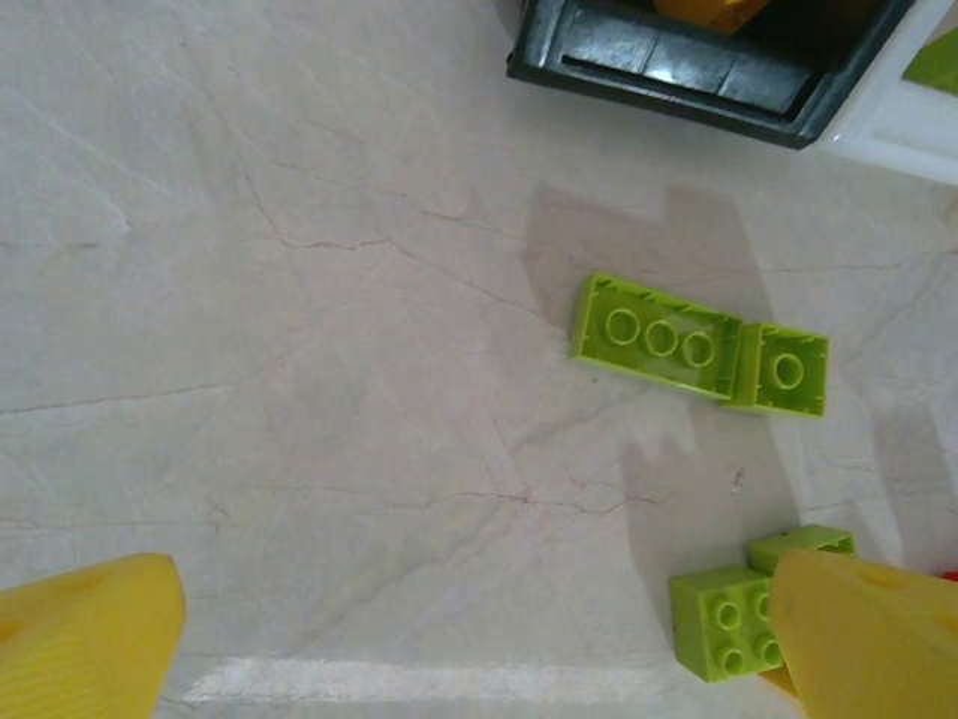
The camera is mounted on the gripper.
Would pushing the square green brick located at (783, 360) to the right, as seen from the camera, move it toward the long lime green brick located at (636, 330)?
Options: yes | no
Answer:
no
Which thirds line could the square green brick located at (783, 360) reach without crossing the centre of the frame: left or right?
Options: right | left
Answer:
right
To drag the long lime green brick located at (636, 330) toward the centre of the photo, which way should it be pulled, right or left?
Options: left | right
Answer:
left
